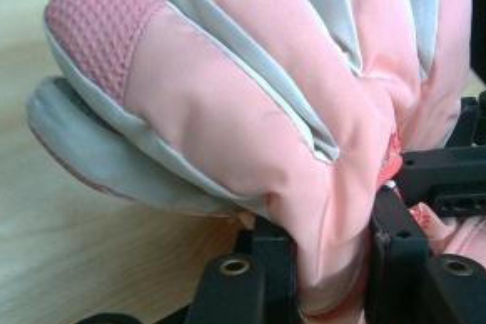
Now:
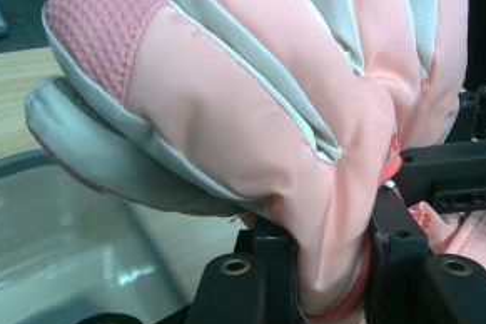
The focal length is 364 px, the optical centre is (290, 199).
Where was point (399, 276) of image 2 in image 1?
on the gripper
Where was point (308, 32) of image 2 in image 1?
moved
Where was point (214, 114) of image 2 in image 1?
moved
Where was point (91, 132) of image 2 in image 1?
moved
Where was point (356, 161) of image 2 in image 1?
moved
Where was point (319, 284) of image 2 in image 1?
moved
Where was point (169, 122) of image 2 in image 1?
moved
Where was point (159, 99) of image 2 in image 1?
moved
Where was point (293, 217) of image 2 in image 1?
moved
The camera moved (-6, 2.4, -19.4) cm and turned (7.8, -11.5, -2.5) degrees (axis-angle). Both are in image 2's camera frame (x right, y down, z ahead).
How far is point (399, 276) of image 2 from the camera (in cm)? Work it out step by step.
Match in image 1: it moves with the camera, so can't triangulate
Depth by eye ~ 7.7 cm
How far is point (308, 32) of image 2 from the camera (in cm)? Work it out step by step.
Match in image 1: it moved, so can't triangulate
Depth by eye ~ 7.7 cm
